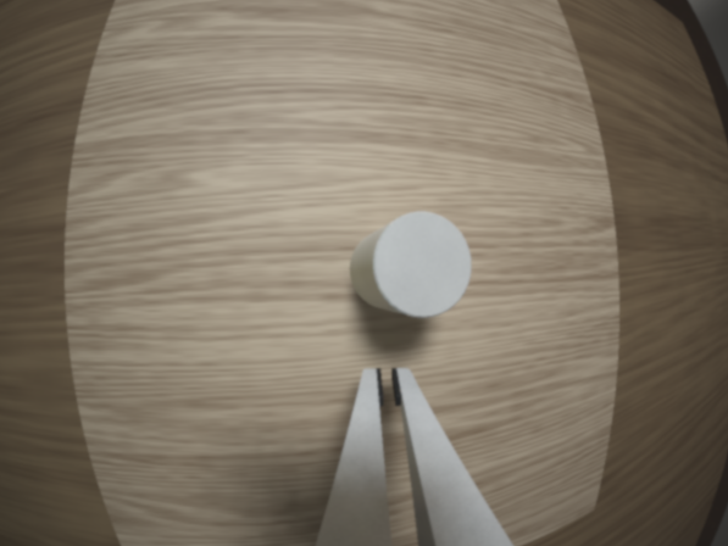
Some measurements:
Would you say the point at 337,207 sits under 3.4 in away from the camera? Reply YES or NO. NO.
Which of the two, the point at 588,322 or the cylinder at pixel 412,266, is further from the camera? The point at 588,322.
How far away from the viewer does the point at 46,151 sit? 5.0 in.
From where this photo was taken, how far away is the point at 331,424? 6.1 in.
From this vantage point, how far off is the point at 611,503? 7.8 in.
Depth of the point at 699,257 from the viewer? 9.0 in.
